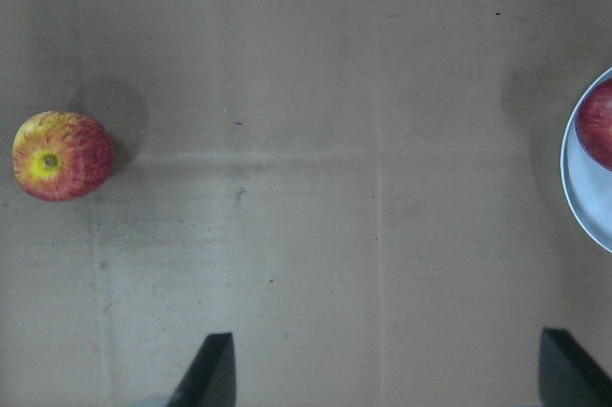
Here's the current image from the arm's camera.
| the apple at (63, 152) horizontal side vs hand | left |
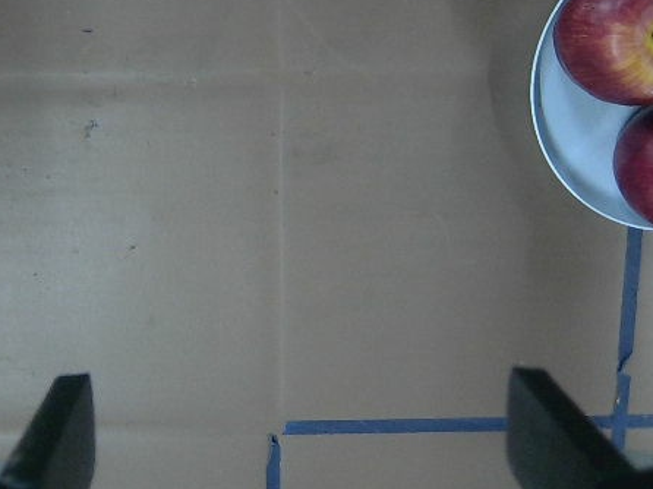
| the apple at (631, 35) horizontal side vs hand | right |
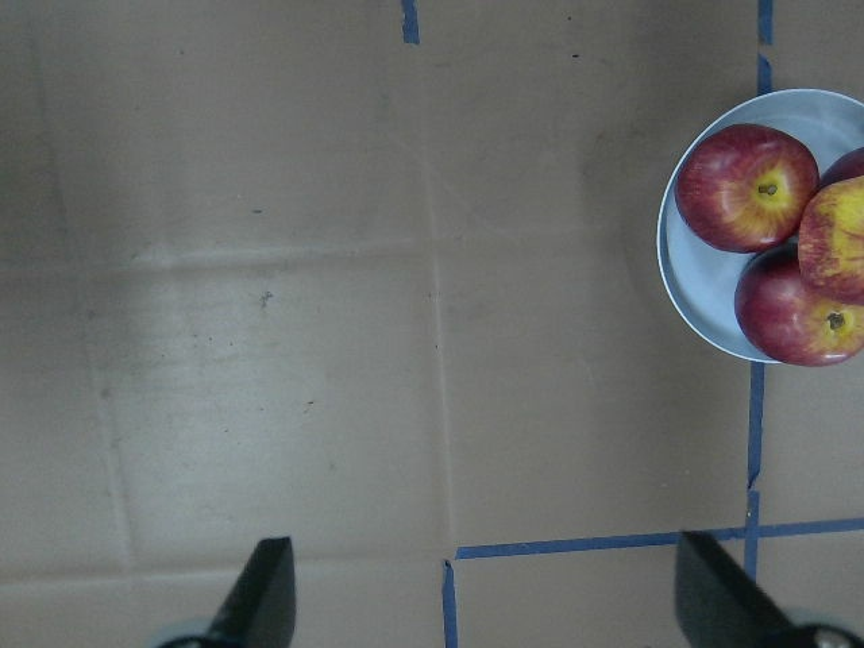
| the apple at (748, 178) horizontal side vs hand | right |
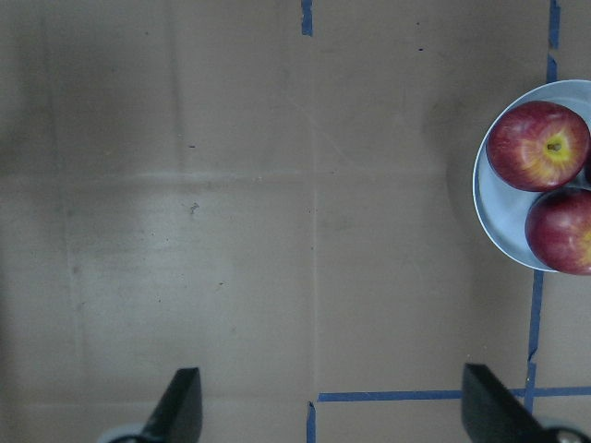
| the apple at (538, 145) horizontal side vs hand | right |
